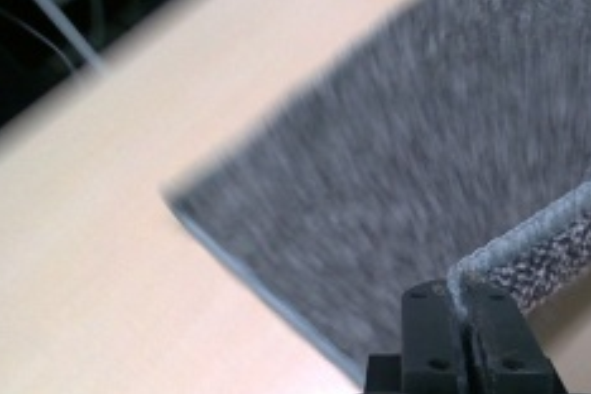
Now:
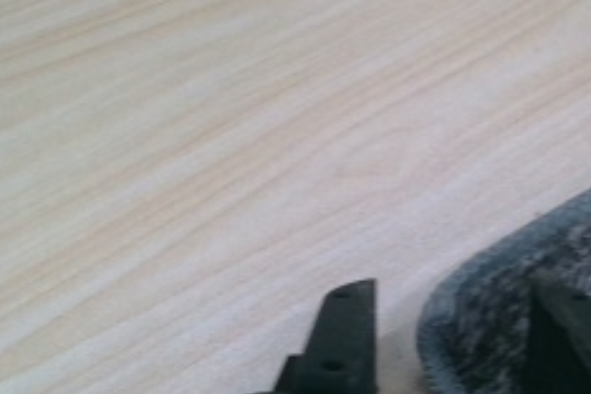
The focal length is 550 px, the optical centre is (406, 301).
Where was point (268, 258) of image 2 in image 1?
[136, 213]
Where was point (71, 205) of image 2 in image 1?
[61, 224]
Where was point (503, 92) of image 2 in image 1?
[232, 119]
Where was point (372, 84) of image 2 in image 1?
[178, 137]
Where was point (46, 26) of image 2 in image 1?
[47, 167]
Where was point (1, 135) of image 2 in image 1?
[32, 211]
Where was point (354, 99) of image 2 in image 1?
[171, 146]
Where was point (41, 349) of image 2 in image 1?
[52, 273]
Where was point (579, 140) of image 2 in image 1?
[262, 125]
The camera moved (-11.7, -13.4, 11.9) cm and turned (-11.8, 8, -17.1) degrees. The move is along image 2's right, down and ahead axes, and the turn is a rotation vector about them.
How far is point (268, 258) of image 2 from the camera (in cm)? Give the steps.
Match in image 1: (136, 213)
Lens distortion: small
Without the rotation = (136, 213) rotated by (11.8, -8, 17.1) degrees = (72, -24)
Disparity in y = -24 - 258 = -282 px
Pixels from centre = -24 - 301 = -325 px
Depth = (focal length * move down - pixels from centre * move ahead) / disparity = (550 * (-13.4) - (-325) * 11.9) / (-282) = (-7370 - (-3867.5)) / (-282) = -3502.5 / (-282) = 12.4 cm
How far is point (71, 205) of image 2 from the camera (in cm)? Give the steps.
Match in image 1: (61, 224)
Lens distortion: small
Without the rotation = (61, 224) rotated by (11.8, -8, 17.1) degrees = (-24, -43)
Disparity in y = -43 - 205 = -248 px
Pixels from centre = -43 - 301 = -344 px
Depth = (focal length * move down - pixels from centre * move ahead) / disparity = (550 * (-13.4) - (-344) * 11.9) / (-248) = (-7370 - (-4093.6)) / (-248) = -3276.4 / (-248) = 13.2 cm
